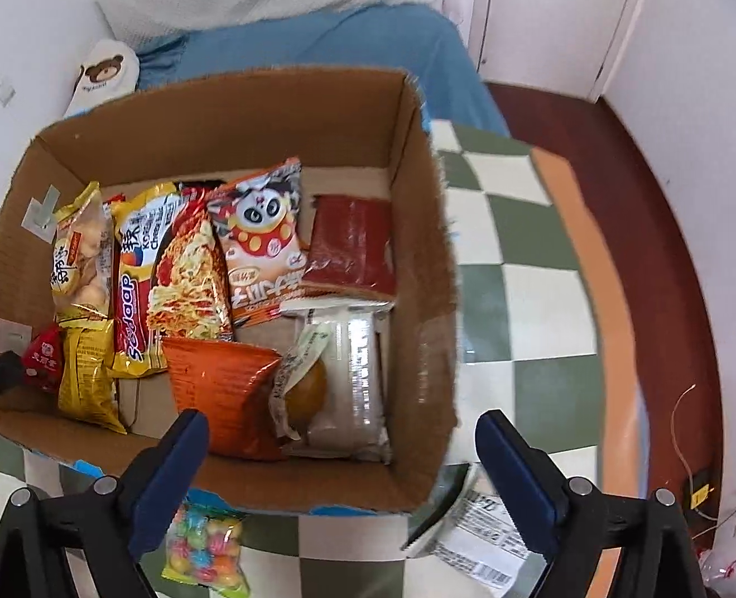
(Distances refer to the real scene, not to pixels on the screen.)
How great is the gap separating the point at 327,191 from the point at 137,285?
0.594 ft

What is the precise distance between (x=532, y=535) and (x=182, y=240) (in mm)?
275

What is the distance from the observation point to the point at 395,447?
0.214 m

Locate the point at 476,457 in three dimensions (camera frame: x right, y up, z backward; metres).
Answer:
(0.087, -0.123, -0.242)

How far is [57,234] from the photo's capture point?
22.0cm

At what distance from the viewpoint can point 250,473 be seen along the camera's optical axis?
0.176 meters

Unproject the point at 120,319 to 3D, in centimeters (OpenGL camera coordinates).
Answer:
(-19.9, -1.5, -22.7)

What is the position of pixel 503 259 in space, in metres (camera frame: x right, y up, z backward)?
(0.118, 0.035, -0.284)

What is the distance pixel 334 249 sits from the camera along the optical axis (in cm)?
25.7

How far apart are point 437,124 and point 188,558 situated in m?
0.521

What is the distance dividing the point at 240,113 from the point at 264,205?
81 mm

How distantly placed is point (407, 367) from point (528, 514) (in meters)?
0.147

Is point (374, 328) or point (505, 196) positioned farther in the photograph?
point (505, 196)

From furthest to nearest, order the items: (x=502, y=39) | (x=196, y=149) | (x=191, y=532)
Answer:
(x=502, y=39), (x=196, y=149), (x=191, y=532)

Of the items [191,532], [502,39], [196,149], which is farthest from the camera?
[502,39]

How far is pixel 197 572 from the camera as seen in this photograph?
0.193 m

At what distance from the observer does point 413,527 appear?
225mm

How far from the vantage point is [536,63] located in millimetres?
1484

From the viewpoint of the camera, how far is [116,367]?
8.81 inches

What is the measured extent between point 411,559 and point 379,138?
0.347 meters

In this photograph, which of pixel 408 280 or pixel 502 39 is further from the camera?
pixel 502 39

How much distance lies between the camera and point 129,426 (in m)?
0.229
